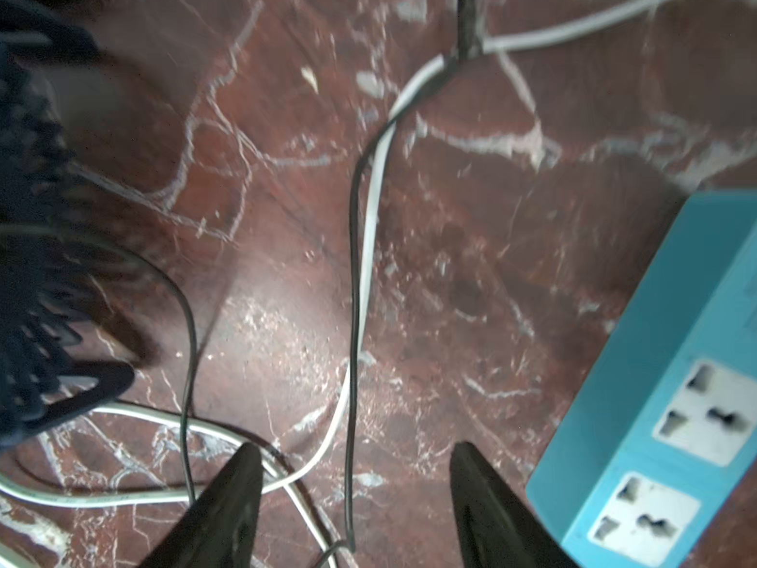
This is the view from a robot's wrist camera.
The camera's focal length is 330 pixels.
If you push the white plug near (649, 512) sideways from its right side, as seen from the camera, does it move toward the gripper or away from the gripper? -> Toward the gripper
Would a leftward sideways sweep of the gripper, in the camera's view, be the direction that could clip the white plug near (649, 512)? -> No
